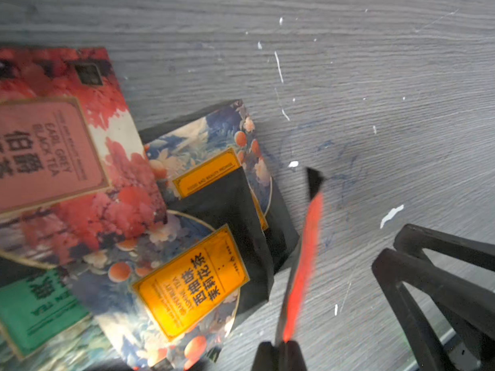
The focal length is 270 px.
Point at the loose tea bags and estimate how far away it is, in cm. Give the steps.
Location: (188, 282)
Edge pixels: (156, 229), (222, 340)
Size in pixels = √((222 − 156)² + (340 − 229)²) = 129 px
Actual size ≈ 6.6 cm
Distance = focal length × actual size ÷ size in pixels = 270 × 6.6 ÷ 129 = 13.8 cm
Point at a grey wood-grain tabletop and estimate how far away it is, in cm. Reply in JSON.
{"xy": [402, 76], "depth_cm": 22.2}
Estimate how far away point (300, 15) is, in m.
0.166
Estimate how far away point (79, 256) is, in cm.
10.1
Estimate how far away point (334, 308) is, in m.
0.214
